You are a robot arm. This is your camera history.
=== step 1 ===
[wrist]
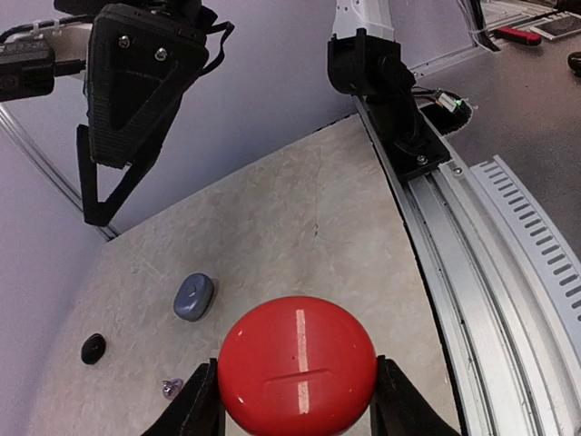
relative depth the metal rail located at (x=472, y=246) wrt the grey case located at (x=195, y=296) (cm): -11.5
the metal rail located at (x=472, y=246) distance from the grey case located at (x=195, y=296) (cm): 30.4
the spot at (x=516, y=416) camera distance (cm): 14.2
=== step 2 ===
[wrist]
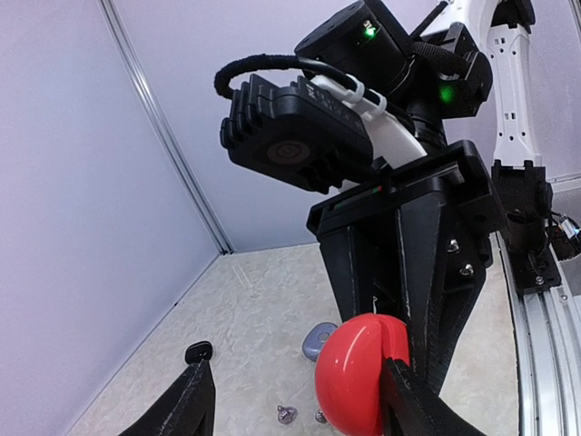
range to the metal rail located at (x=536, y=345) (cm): 27.6
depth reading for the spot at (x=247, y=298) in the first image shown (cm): 35.4
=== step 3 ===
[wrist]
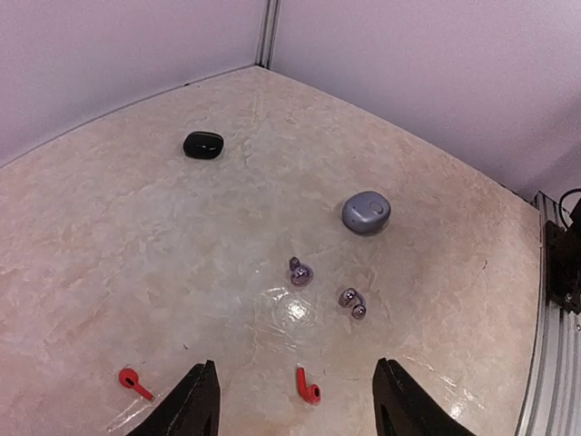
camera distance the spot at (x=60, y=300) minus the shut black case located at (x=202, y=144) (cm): -16.9
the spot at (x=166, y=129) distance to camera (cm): 45.8
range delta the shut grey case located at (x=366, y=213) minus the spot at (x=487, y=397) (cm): 12.0
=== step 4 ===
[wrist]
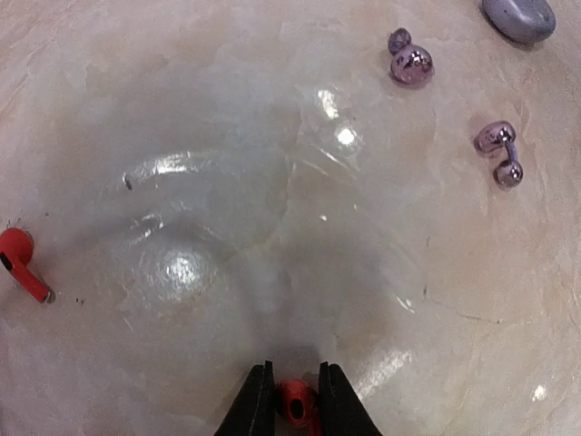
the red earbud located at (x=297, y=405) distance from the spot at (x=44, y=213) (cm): 11.5
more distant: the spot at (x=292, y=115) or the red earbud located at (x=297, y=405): spot at (x=292, y=115)
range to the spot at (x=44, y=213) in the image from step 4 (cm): 9.8
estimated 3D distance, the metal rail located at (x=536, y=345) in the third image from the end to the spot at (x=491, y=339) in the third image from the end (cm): 6.0
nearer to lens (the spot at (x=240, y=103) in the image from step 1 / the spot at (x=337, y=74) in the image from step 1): spot at (x=337, y=74) in the image from step 1
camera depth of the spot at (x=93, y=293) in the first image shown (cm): 58.9
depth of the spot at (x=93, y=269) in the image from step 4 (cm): 9.7
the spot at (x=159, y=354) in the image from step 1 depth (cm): 35.7
